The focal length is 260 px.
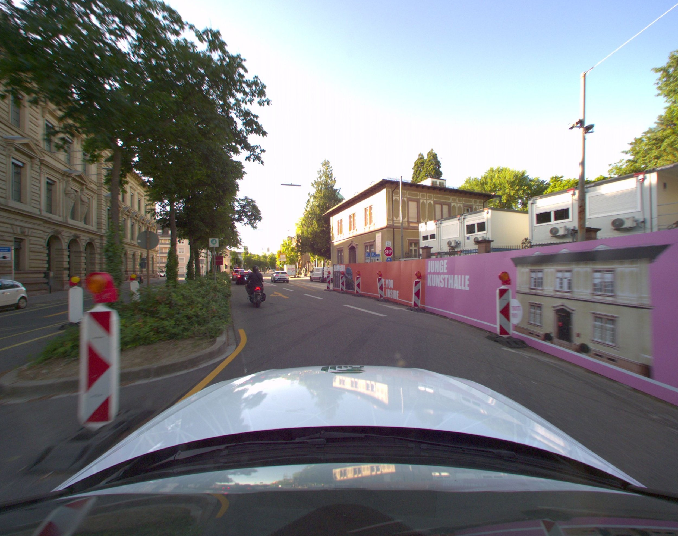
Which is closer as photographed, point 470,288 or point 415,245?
point 470,288

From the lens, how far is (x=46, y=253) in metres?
20.4

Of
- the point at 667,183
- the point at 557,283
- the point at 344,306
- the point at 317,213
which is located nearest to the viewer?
the point at 557,283

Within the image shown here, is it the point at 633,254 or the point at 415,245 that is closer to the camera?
the point at 633,254

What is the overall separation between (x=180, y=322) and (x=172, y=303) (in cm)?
78

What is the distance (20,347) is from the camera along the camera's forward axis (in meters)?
5.61

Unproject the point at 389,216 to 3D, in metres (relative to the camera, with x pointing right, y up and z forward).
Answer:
(5.19, 5.25, 27.03)

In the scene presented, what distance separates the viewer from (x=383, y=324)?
7.25 metres

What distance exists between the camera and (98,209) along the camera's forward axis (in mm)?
28630

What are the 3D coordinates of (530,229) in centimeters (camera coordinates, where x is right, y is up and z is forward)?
(1137, 224, 1568)

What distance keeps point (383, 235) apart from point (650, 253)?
24466 mm

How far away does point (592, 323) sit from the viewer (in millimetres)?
3955

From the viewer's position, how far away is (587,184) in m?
13.2

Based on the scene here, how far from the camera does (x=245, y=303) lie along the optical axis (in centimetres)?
1167

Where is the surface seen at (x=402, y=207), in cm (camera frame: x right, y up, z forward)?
(588, 557, 2441)

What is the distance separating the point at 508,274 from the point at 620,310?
7.98 feet

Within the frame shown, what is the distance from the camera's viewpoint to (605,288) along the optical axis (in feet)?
12.3

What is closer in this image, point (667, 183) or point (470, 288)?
point (470, 288)

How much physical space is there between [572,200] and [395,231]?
1497cm

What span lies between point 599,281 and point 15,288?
2144 cm

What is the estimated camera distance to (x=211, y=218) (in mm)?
17891

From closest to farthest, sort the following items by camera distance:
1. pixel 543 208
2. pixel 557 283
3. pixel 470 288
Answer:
pixel 557 283
pixel 470 288
pixel 543 208

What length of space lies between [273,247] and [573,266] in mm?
57582
